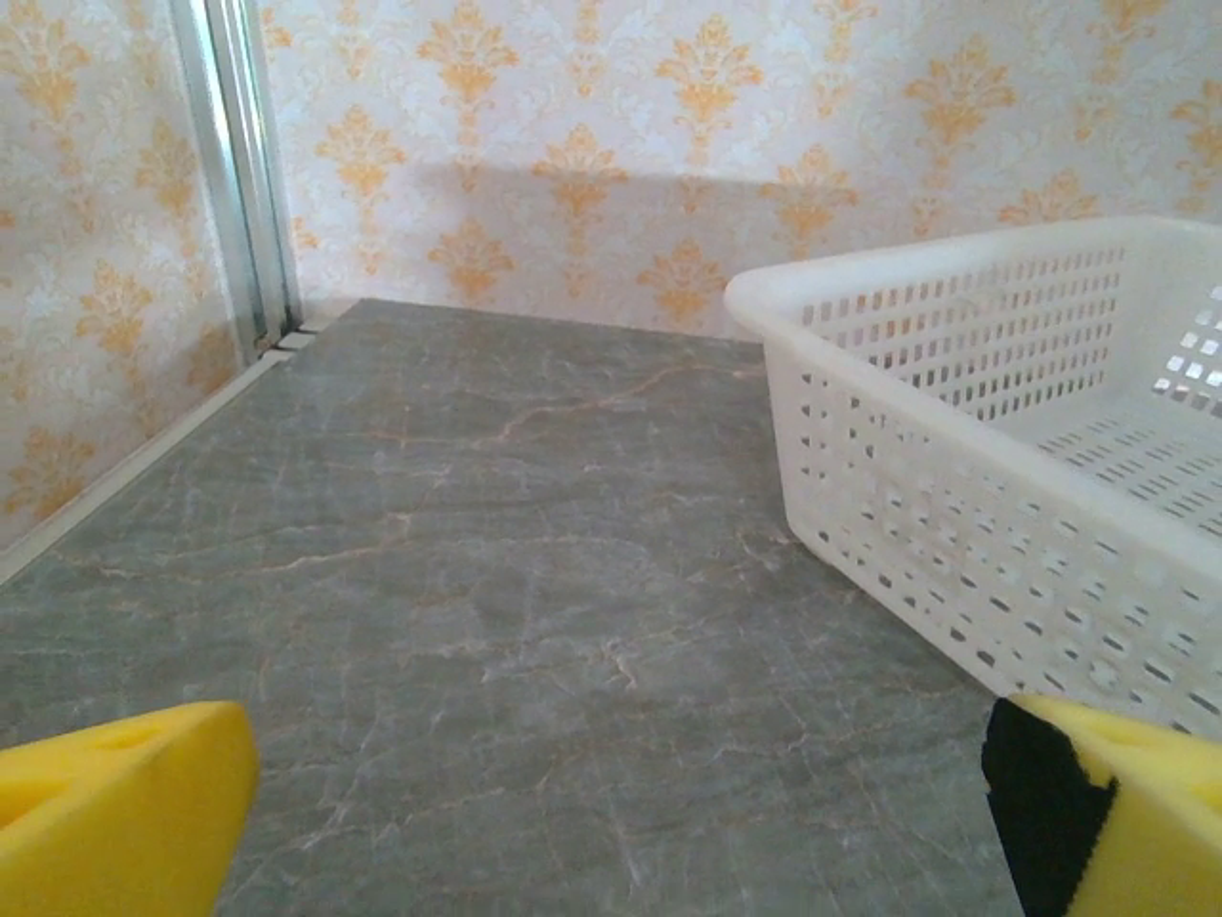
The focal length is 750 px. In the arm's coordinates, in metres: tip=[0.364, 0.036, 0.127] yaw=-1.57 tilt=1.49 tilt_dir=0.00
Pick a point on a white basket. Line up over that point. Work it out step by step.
White basket: pixel (999, 400)
Spot straight below the gripper: below the picture
Offset right in the picture ≈ 0.208 m
Offset up in the picture ≈ 0.292 m
Picture right, in the arm's axes = (cos(yaw), sin(yaw)) = (cos(-1.57), sin(-1.57)) = (0.001, -1.000)
Picture up, in the arm's axes = (-sin(yaw), cos(yaw)) = (1.000, 0.001)
Move = offset right × picture right + offset up × picture up = 0.208 × (0.001, -1.000) + 0.292 × (1.000, 0.001) = (0.292, -0.208) m
Target = tip + move = (0.364, 0.036) + (0.292, -0.208) = (0.656, -0.172) m
Length of the move = √(0.292² + (-0.208)²) = 0.359 m
Lined up already (within 0.02 m)? 0.359 ≥ 0.02, so no
